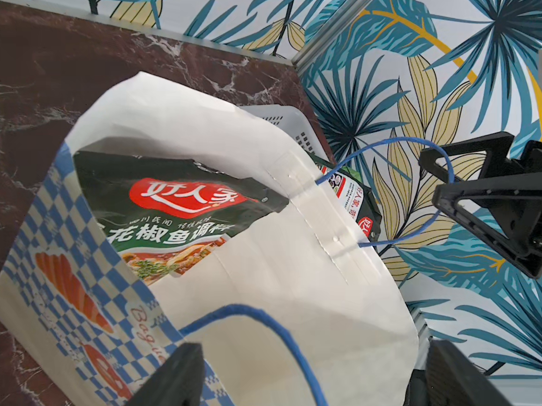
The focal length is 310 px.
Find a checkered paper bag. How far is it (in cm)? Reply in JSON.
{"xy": [98, 325], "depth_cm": 19.8}
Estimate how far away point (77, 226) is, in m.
0.16
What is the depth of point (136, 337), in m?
0.18
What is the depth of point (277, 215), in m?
0.31
